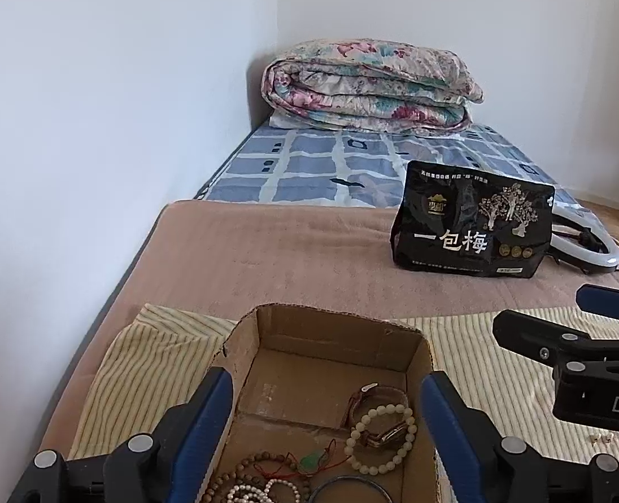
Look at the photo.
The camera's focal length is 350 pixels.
- Depth of the folded floral quilt near (367,84) from the viewer (centimetres)? Reply in plain English.
- In camera coordinates, the folded floral quilt near (367,84) has a depth of 104.0 cm.
- please estimate depth for the striped cloth near (142,358)
In centimetres, please. Reply in plain English.
- The scene depth at the striped cloth near (142,358) is 33.4 cm.
- Work out how far the open cardboard box near (413,358) is from the camera's viewpoint. In centimetres, please. Reply in plain English.
- The scene depth at the open cardboard box near (413,358) is 30.7 cm.
- Find the depth of the black snack bag near (472,228). In centimetres, please. Reply in plain English.
- The range from the camera to the black snack bag near (472,228) is 44.4 cm.
- When you look at this photo, can you tell me which of the two, the brown-strap watch near (374,393) or the point at (505,318), is positioned farther away from the camera that took it? Reply in plain English.
- Of the brown-strap watch near (374,393) and the point at (505,318), the one sitting further away is the brown-strap watch near (374,393).
- From the camera, how far is the point at (564,409) (centimetres)? Reply in plain English.
- The point at (564,409) sits 8.2 cm from the camera.
